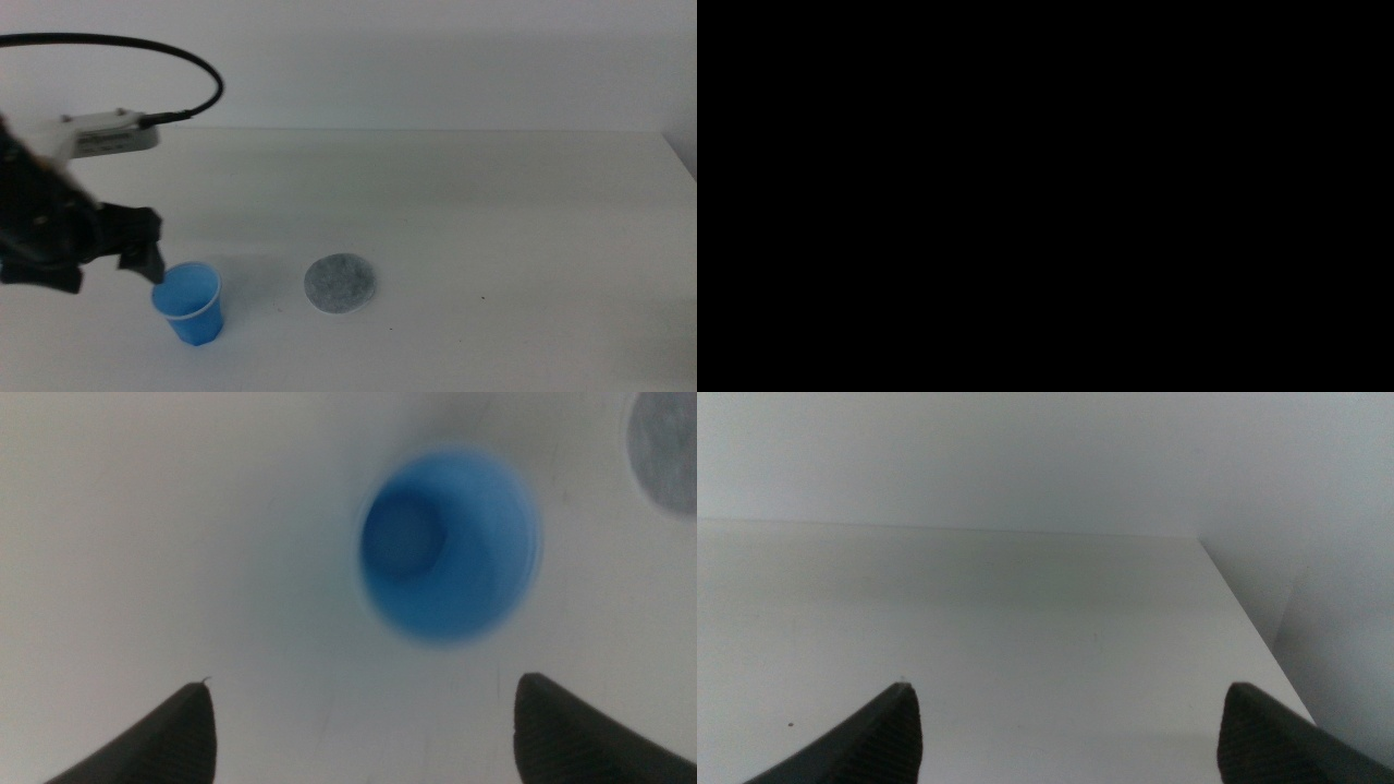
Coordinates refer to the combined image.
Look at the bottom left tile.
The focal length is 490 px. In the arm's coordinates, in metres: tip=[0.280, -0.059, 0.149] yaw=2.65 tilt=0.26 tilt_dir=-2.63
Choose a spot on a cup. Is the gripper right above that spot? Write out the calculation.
Cup: pixel (446, 546)
Going straight down, the gripper lands at: (323, 608)
Gap right in the picture ≈ 0.061 m
Gap up in the picture ≈ 0.027 m
Picture right, in the arm's axes = (cos(yaw), sin(yaw)) = (cos(2.65), sin(2.65)) = (-0.882, 0.472)
Picture up, in the arm's axes = (-sin(yaw), cos(yaw)) = (-0.472, -0.882)
Move = gap right * picture right + gap up * picture up = 0.061 * (-0.882, 0.472) + 0.027 * (-0.472, -0.882) = (-0.067, 0.005) m
New position = tip + move = (0.280, -0.059) + (-0.067, 0.005) = (0.213, -0.054) m
Length of the move = sqrt((-0.067)^2 + 0.005^2) = 0.067 m
Lined up (within 0.02 m)? 0.067 >= 0.02, so no
